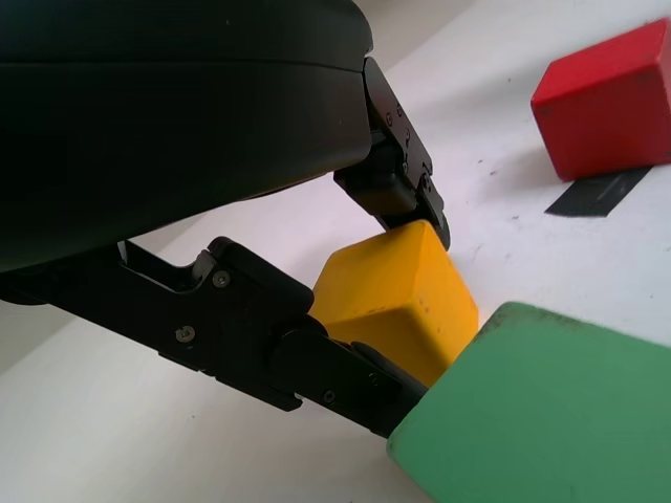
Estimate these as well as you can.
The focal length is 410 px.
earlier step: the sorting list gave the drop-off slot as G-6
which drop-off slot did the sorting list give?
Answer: the sorting list gave slot G-6.
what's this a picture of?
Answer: it's a close-up of a black gripper among some colored blocks on a pale surface.
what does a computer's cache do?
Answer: keeps often-used data quick to reach
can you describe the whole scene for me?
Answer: a black gripper reaches in from the left, with its fingers around a yellow-orange block. a green block sits in the lower right corner and a red one is at the upper right, by a strip of something black. the surface underneath is whitish with a few dark specks.
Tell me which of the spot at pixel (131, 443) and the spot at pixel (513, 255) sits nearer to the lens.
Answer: the spot at pixel (513, 255)
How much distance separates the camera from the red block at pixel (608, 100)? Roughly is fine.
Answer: About 166 mm.
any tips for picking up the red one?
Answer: open wide, grip opposite sides gently
